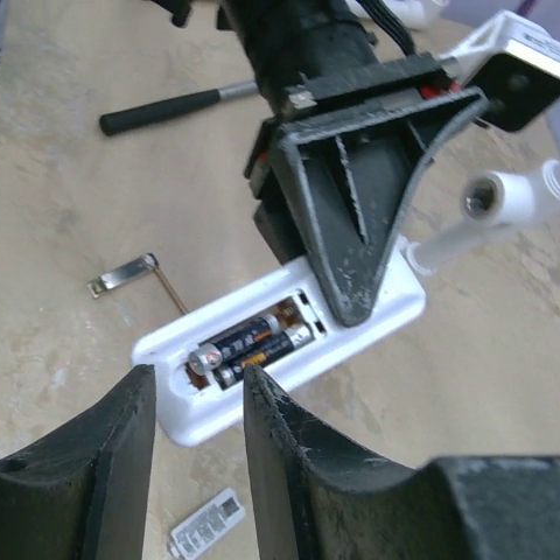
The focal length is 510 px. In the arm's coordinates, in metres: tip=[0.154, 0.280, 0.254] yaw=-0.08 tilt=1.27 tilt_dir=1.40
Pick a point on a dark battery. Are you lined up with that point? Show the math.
Dark battery: pixel (294, 337)
Spot straight below the gripper: (101, 462)
Offset right in the image ≈ 0.053 m
Offset up in the image ≈ 0.031 m
Image right, in the arm's axes = (cos(yaw), sin(yaw)) = (cos(-0.08), sin(-0.08)) = (0.997, -0.080)
Image up, in the arm's axes = (-sin(yaw), cos(yaw)) = (0.080, 0.997)
Move = offset right * image right + offset up * image up = 0.053 * (0.997, -0.080) + 0.031 * (0.080, 0.997) = (0.055, 0.027) m
New position = tip + move = (0.154, 0.280) + (0.055, 0.027) = (0.209, 0.307) m
Length of the move = sqrt(0.055^2 + 0.027^2) = 0.061 m
Lined up (within 0.02 m)? 0.061 >= 0.02, so no
